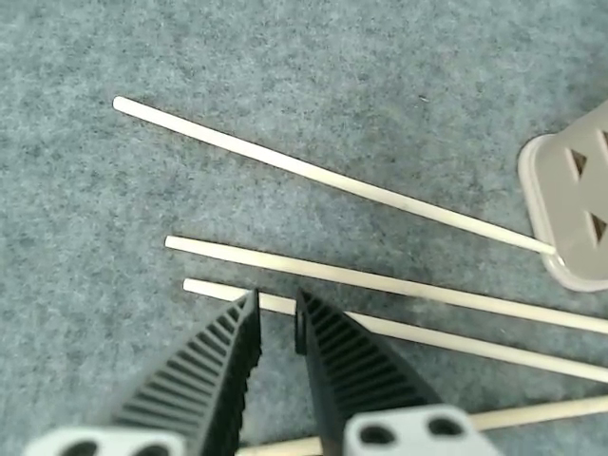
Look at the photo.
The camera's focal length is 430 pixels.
Of the surface at 98,439 and the surface at 124,18, nearest the camera position is the surface at 98,439.
Measured from the camera, the surface at 369,81 is 18.0 centimeters away.
The surface at 535,380 is at a depth of 15.7 centimeters.
Looking through the camera, the surface at 555,134 is about 17.9 centimeters away.
The distance from the camera to the surface at 408,209 is 16.7 centimeters.
The distance between the lens and the surface at 548,286 is 16.5 centimeters.
